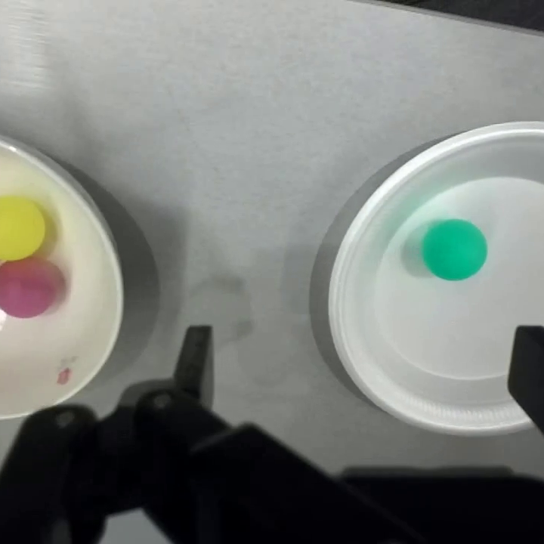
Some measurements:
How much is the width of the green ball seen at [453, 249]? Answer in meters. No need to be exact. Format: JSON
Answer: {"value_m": 0.04}
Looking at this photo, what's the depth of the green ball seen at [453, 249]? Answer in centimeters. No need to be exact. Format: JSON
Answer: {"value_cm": 35}
